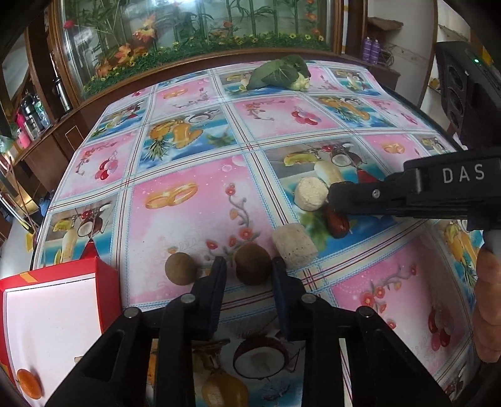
Operator: As a diptych made by cutting this image in two, which panel omits the part of the red-walled box near (108, 282), right or left?
Robot: right
Operator: Which way should the red-walled box near (108, 282) slide to reach the farther side edge of the photo, left or right?
Robot: right
Operator: Using top-left origin pixel coordinates, which of the round brown fruit near (253, 265) or the pale round cake has the minimum vertical coordinate?
Robot: the pale round cake
